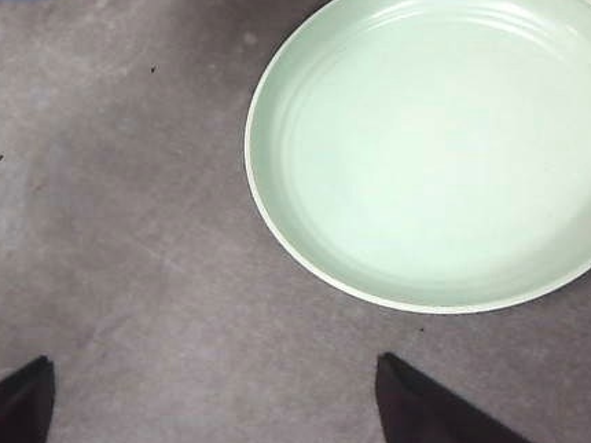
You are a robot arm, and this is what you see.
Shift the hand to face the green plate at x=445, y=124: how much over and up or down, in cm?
right by 12.7 centimeters, up by 0.1 centimeters
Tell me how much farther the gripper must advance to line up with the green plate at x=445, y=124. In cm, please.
23.4 centimeters
